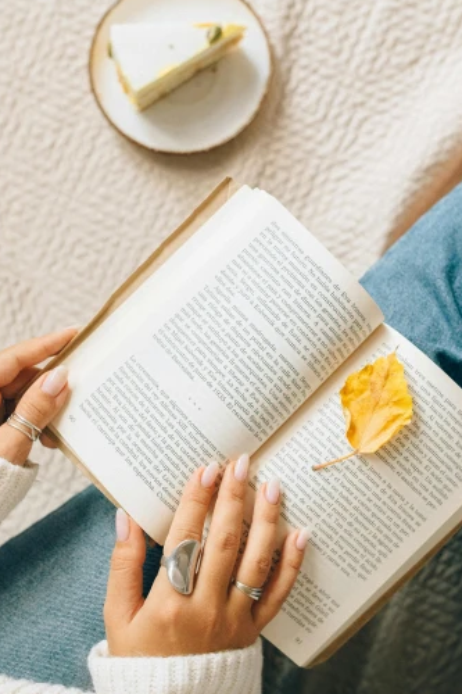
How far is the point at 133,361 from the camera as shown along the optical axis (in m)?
0.59

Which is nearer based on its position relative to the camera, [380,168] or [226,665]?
[226,665]

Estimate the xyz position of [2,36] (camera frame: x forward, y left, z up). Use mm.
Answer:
(872, 227, 308)

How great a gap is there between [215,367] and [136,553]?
13 centimetres

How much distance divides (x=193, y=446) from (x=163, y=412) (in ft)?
0.10

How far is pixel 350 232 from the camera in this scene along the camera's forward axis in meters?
0.85

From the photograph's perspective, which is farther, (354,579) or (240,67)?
(240,67)

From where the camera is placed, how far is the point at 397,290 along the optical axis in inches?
27.0

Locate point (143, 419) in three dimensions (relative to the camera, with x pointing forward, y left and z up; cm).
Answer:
(58, 6, -5)

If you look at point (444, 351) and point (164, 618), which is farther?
point (444, 351)

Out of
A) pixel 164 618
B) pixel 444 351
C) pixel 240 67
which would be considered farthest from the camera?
pixel 240 67

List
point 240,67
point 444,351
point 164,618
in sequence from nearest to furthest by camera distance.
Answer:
point 164,618 < point 444,351 < point 240,67

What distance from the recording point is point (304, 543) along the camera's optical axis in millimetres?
591

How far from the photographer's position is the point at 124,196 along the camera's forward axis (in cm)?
86

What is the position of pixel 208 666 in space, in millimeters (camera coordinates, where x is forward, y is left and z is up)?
(556, 14, -203)

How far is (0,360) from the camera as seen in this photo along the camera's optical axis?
60 cm

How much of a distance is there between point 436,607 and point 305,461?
1.05 ft

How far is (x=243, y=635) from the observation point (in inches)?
22.7

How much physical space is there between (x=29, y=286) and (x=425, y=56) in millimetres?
446

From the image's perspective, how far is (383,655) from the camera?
2.74 feet

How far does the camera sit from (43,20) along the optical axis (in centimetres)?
87

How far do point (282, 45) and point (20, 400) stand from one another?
1.53ft

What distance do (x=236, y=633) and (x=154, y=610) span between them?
0.20 feet
